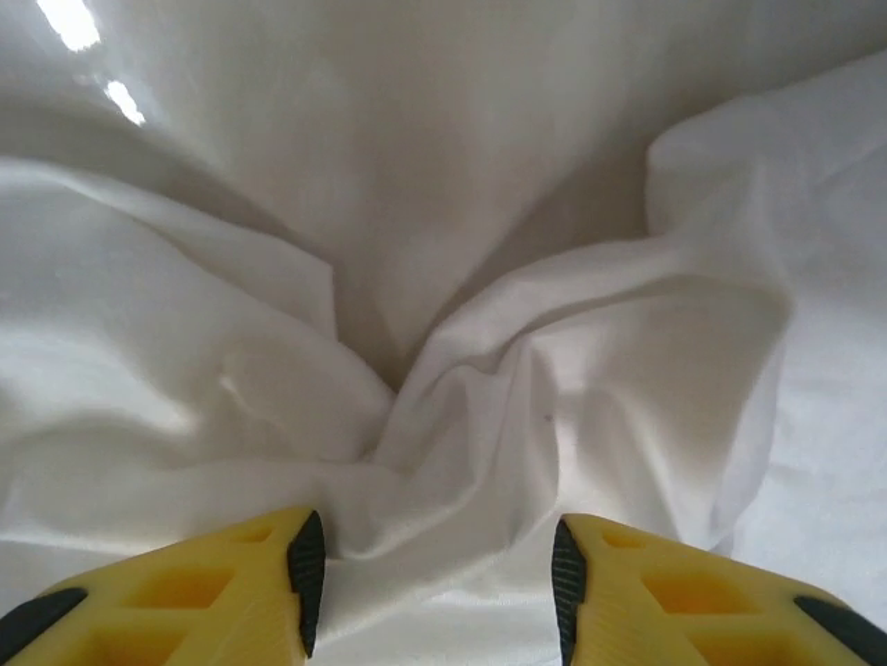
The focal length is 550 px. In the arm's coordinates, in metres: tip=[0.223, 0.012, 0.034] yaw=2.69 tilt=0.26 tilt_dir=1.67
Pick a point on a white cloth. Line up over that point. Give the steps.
White cloth: pixel (183, 396)
Going straight down, the gripper lands at: (435, 516)
Gap right in the image ≈ -0.040 m
Gap up in the image ≈ 0.022 m
Image right, in the arm's axes = (cos(yaw), sin(yaw)) = (cos(2.69), sin(2.69)) = (-0.900, 0.436)
Image up, in the arm's axes = (-sin(yaw), cos(yaw)) = (-0.436, -0.900)
Move = gap right · image right + gap up · image up = -0.040 · (-0.900, 0.436) + 0.022 · (-0.436, -0.900) = (0.026, -0.037) m
Target = tip + move = (0.223, 0.012) + (0.026, -0.037) = (0.249, -0.025) m
Length of the move = √(0.026² + (-0.037)²) = 0.045 m
Lined up before moving (within 0.02 m)? 0.045 ≥ 0.02, so no
